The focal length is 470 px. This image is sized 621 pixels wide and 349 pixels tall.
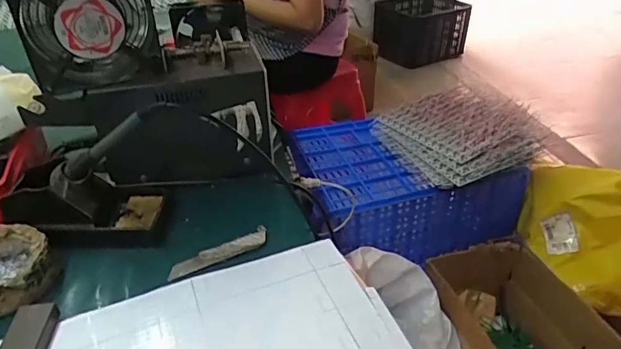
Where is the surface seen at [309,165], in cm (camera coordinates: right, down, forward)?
(-0.1, -2.1, 112.6)

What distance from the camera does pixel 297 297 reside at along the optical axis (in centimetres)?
42.6

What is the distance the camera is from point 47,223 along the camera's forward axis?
1.570 feet

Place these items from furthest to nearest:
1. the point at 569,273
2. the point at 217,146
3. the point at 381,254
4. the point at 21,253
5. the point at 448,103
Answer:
the point at 448,103, the point at 569,273, the point at 381,254, the point at 217,146, the point at 21,253

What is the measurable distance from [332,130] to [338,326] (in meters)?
0.902

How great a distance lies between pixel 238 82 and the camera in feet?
1.654

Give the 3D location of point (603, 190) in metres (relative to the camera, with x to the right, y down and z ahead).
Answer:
(0.679, 0.038, 1.069)

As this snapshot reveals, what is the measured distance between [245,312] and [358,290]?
0.104 m

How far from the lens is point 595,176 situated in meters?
1.075

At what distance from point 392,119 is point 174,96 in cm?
79.7

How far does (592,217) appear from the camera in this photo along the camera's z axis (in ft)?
3.581

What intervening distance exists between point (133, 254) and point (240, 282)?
0.412ft

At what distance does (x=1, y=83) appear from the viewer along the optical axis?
20.41 inches

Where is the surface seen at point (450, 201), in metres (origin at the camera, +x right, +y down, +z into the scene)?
(0.333, 0.064, 1.113)

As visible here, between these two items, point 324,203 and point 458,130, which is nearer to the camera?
point 324,203

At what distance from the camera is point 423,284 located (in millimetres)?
968

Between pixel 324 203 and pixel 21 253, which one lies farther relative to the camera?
pixel 324 203

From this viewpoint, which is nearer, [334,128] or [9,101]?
[9,101]

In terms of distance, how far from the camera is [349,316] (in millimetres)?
409

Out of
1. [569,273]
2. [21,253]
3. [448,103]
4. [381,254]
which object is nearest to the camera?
[21,253]

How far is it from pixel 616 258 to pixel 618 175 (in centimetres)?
19.5

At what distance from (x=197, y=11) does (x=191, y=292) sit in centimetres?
45.4

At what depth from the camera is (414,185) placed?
108.9 centimetres
